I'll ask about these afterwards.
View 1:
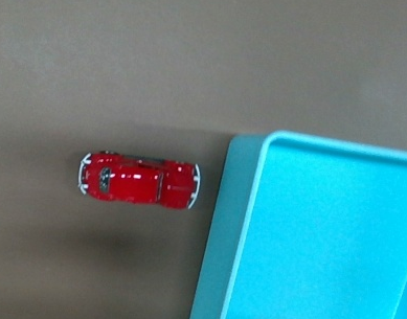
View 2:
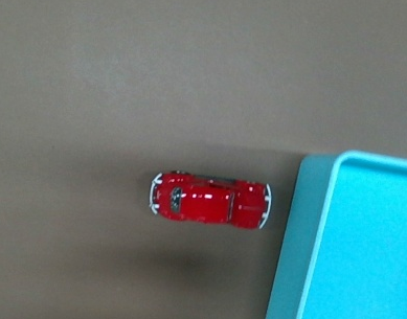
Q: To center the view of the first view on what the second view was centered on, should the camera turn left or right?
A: left
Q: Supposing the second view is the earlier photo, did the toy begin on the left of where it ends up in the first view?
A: no
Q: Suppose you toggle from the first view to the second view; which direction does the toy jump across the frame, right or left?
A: right
